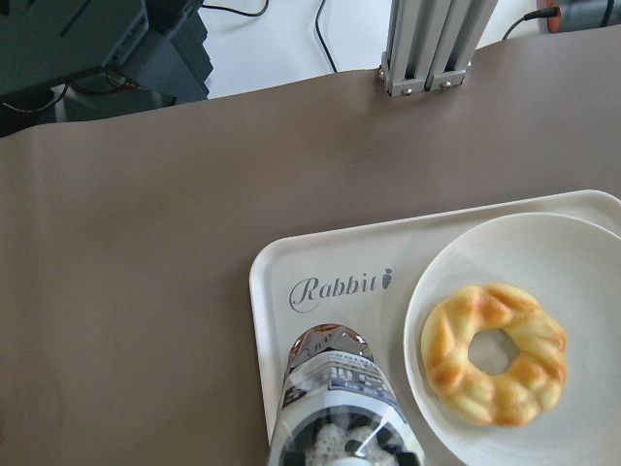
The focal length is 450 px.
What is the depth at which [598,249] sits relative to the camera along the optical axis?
0.35m

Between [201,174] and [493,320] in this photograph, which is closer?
[493,320]

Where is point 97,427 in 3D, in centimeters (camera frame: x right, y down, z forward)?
(-18.4, 16.8, 38.4)

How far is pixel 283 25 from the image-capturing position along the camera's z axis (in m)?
0.59

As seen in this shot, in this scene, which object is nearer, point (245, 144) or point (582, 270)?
point (582, 270)

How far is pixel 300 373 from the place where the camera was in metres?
0.24

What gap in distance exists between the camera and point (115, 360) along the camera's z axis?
391 mm

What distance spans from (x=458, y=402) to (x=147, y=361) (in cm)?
25.8

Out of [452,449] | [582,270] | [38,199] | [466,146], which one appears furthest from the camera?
[38,199]

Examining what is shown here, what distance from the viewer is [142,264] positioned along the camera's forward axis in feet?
1.32

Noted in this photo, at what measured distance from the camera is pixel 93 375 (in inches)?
15.40

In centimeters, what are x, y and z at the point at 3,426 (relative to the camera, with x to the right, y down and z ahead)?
(-27.2, 17.2, 39.2)

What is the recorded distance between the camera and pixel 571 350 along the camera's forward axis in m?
0.35

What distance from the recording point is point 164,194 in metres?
0.41

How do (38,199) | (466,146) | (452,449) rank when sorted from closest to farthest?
(452,449) < (466,146) < (38,199)

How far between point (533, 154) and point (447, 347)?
0.18 meters

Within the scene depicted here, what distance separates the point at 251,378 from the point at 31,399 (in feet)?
0.65

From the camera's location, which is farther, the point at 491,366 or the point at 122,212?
the point at 122,212

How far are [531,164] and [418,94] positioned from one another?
11.4cm

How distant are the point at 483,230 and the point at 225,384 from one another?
247 mm

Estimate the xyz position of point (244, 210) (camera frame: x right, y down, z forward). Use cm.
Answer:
(-6.0, -1.9, 40.0)

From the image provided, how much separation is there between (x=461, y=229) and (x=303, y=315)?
15.1 cm

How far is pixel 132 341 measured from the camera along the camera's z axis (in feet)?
1.29
